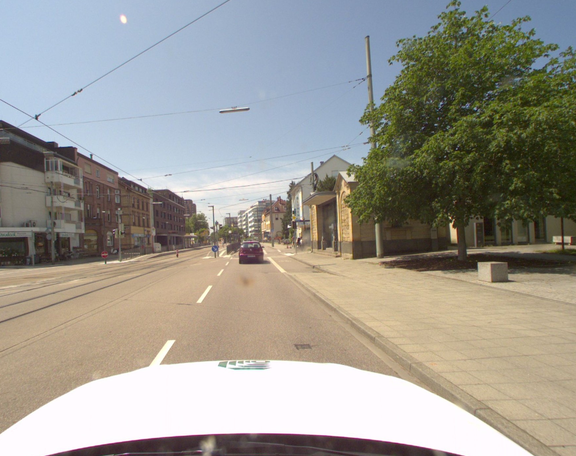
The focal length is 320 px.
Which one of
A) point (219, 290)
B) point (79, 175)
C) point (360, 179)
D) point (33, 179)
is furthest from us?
point (79, 175)

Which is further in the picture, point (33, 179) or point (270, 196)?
point (270, 196)

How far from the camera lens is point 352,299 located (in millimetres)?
7530

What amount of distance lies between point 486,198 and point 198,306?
9842mm

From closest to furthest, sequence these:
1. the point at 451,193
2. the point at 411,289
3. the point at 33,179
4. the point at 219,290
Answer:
the point at 411,289 → the point at 219,290 → the point at 451,193 → the point at 33,179

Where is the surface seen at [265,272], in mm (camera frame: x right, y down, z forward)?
(-1138, 2003, 14648)

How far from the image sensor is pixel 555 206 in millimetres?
11070

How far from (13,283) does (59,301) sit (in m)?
7.30

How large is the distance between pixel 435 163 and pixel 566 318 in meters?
7.96

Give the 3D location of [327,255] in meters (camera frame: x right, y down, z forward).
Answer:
(2.63, 1.95, 23.67)

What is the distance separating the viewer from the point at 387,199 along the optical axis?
12.9 meters

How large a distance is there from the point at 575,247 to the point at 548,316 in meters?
16.3

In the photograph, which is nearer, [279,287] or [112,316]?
[112,316]

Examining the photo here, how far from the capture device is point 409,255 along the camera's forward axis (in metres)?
18.4

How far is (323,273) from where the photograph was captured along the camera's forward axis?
13.5 m

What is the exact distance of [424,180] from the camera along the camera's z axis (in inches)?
499

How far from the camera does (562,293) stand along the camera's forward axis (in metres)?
7.33

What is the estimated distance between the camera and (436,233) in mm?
19874

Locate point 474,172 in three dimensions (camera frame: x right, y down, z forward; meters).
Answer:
(5.75, -1.71, 11.22)

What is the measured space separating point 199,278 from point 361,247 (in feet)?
35.1

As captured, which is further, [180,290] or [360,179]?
[360,179]

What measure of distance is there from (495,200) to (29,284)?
59.4 feet

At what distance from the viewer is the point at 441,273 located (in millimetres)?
11081
